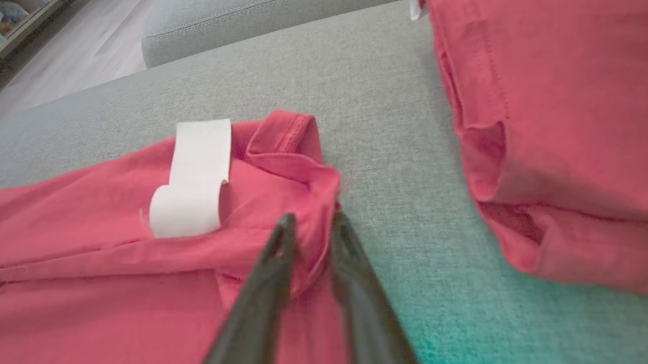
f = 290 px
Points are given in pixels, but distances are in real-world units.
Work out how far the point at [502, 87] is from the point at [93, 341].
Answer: Approx. 184 mm
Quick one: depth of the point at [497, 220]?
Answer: Approx. 106 mm
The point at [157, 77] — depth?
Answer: Approx. 268 mm
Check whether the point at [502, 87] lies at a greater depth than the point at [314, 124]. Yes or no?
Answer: No
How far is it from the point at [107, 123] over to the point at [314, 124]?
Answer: Approx. 195 mm
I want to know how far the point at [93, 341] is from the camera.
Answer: Approx. 106 mm
